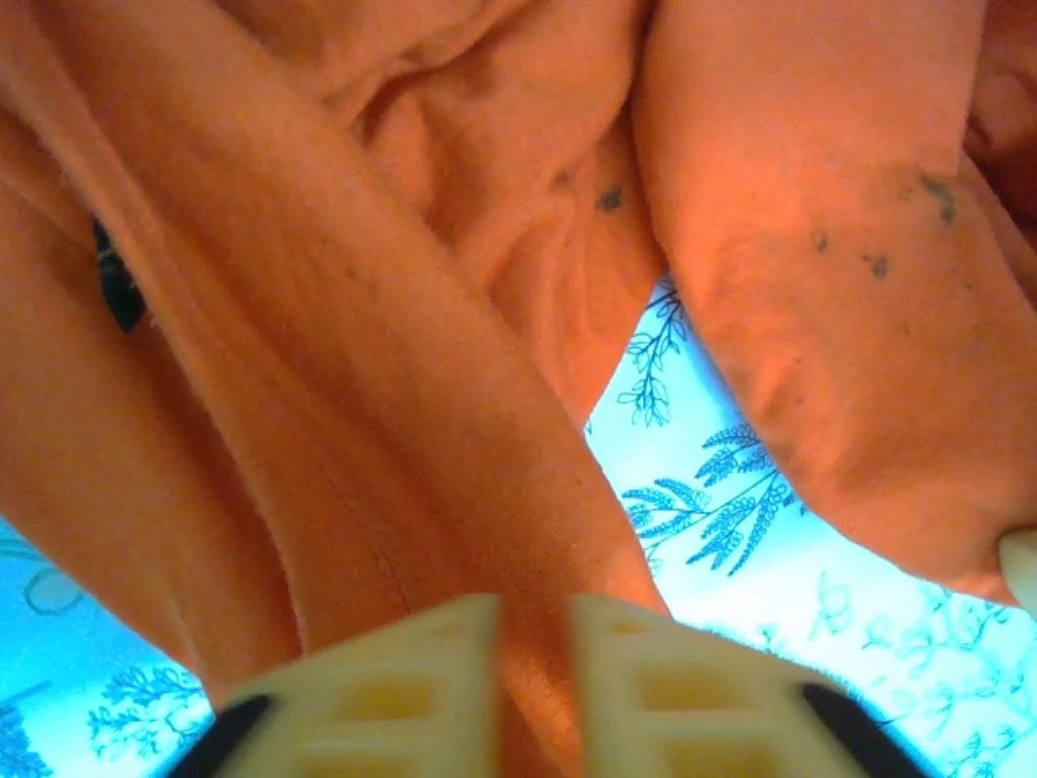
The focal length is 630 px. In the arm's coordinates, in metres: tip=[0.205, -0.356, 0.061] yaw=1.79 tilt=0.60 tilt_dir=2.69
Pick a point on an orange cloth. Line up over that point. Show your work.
Orange cloth: at (486, 487)
Where the gripper would land: (525, 612)
Offset right in the image ≈ -0.005 m
Offset up in the image ≈ 0.020 m
Image right, in the arm's axes = (cos(yaw), sin(yaw)) = (cos(1.79), sin(1.79)) = (-0.217, 0.976)
Image up, in the arm's axes = (-sin(yaw), cos(yaw)) = (-0.976, -0.217)
Move = offset right × image right + offset up × image up = -0.005 × (-0.217, 0.976) + 0.020 × (-0.976, -0.217) = (-0.018, -0.009) m
Target = tip + move = (0.205, -0.356) + (-0.018, -0.009) = (0.187, -0.365) m
Length of the move = √((-0.018)² + (-0.009)²) = 0.02012 m
Lined up to begin with (within 0.02 m)? 0.02012 ≥ 0.02, so no
